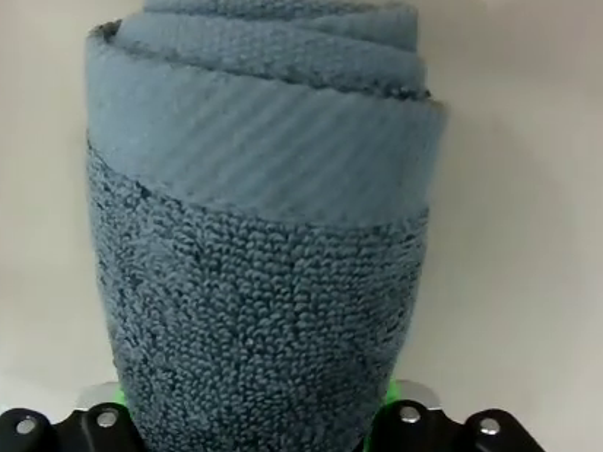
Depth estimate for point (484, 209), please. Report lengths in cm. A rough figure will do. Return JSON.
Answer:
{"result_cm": 15}
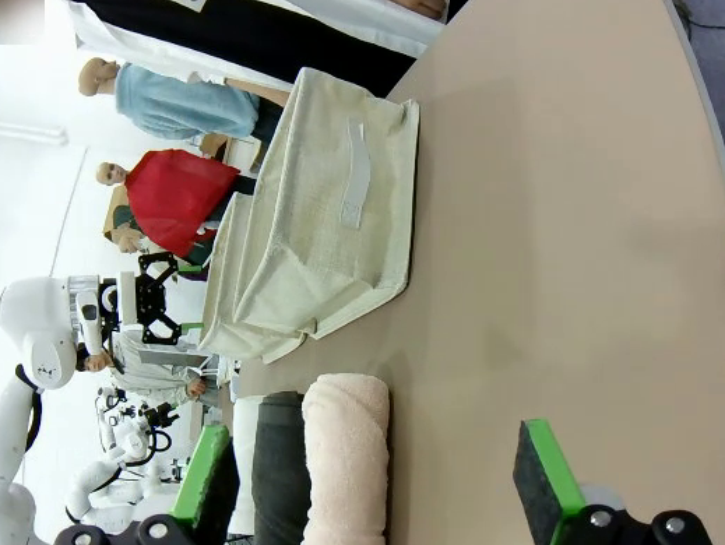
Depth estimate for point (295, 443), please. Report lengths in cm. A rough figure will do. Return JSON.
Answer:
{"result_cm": 55}
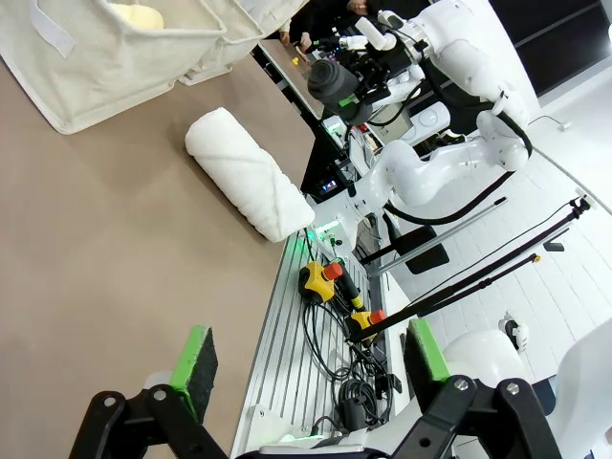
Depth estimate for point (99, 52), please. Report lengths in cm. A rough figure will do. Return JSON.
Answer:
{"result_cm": 24}
